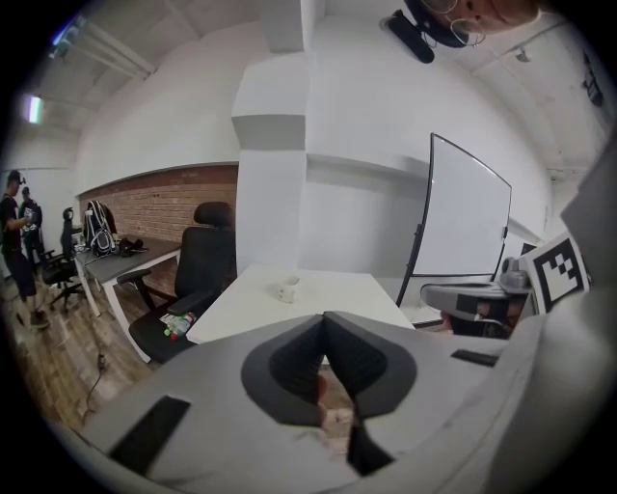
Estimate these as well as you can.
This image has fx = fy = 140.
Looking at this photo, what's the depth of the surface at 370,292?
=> Measured from the camera, the surface at 370,292 is 68.0 cm away.
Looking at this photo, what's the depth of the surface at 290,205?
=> Measured from the camera, the surface at 290,205 is 80.9 cm away.
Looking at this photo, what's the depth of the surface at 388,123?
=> Measured from the camera, the surface at 388,123 is 70.0 cm away.
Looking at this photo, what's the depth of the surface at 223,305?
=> Measured from the camera, the surface at 223,305 is 47.1 cm away.
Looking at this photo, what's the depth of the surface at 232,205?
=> Measured from the camera, the surface at 232,205 is 101.0 cm away.
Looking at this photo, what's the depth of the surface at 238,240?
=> Measured from the camera, the surface at 238,240 is 86.7 cm away.
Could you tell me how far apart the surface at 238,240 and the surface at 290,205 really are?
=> Between the surface at 238,240 and the surface at 290,205, the distance is 40.4 cm.
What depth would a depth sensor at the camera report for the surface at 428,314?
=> The surface at 428,314 has a depth from the camera of 116.8 cm.
